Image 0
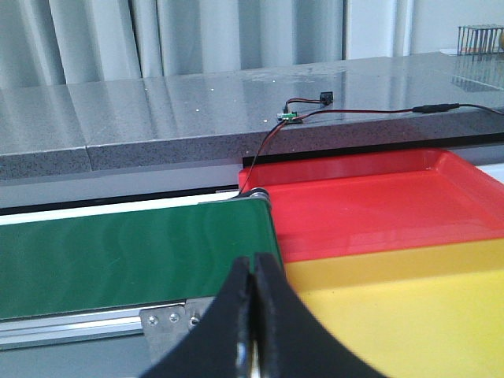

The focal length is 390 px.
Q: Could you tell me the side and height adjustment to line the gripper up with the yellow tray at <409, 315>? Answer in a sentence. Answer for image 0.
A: The in-plane displacement between the gripper axis and the yellow tray at <409, 315> amounts to 13.7 centimeters to the right and 16.1 centimeters down.
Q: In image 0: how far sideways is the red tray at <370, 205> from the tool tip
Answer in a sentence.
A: The off-center distance of the red tray at <370, 205> from the gripper centerline is 15.8 centimeters to the right.
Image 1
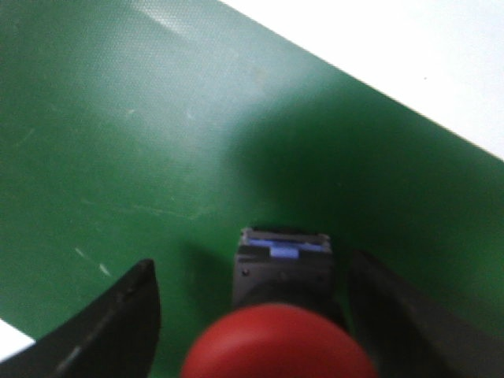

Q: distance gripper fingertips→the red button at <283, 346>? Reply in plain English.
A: Distance from the fingertips to the red button at <283, 346>: 4.1 centimeters.
